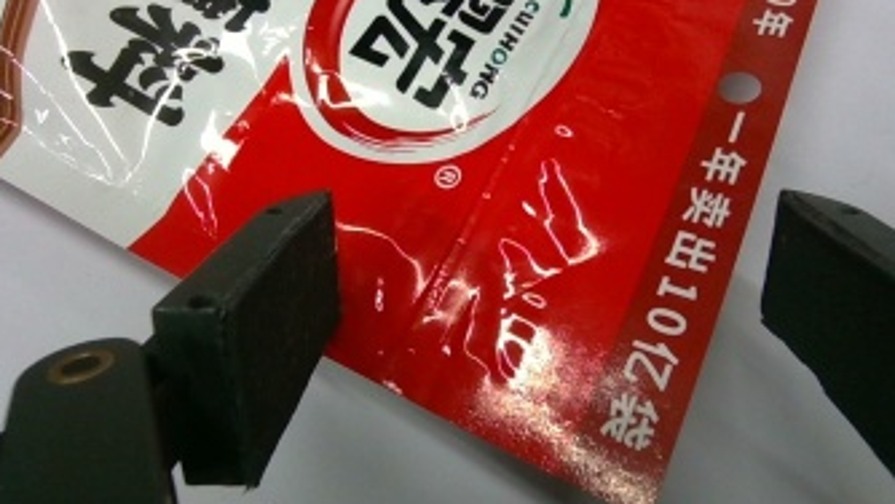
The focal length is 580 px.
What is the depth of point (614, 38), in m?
0.12
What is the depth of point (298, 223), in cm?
7.8
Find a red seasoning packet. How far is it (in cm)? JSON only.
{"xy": [478, 44], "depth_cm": 12.7}
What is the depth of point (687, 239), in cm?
9.9
